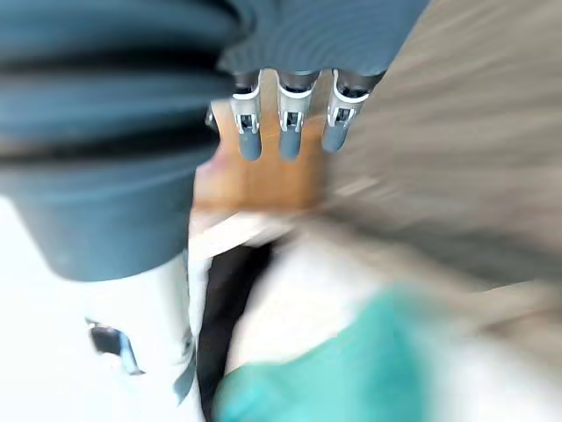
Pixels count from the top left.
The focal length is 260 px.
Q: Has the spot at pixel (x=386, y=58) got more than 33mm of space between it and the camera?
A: yes
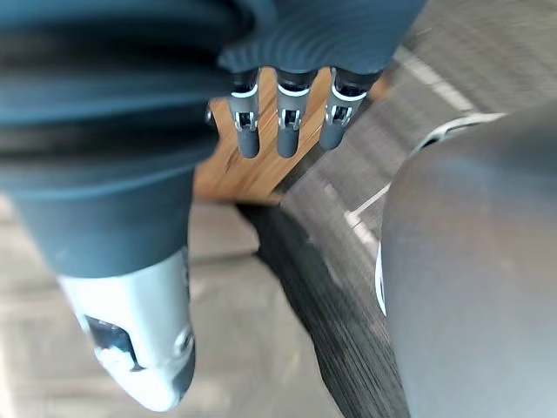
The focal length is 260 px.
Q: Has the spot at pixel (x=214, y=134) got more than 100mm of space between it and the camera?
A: no
